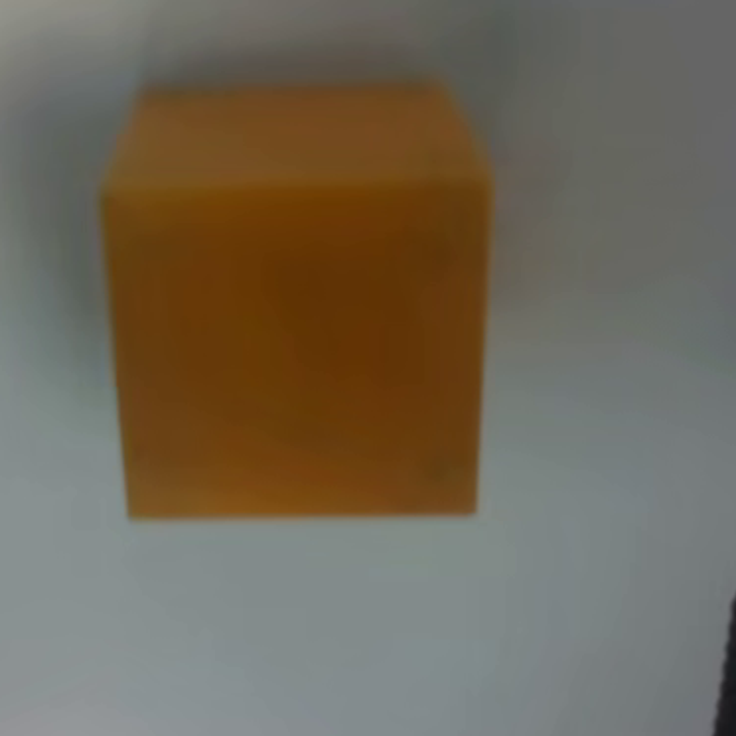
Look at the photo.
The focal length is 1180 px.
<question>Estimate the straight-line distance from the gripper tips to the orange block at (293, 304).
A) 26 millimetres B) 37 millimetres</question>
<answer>B</answer>
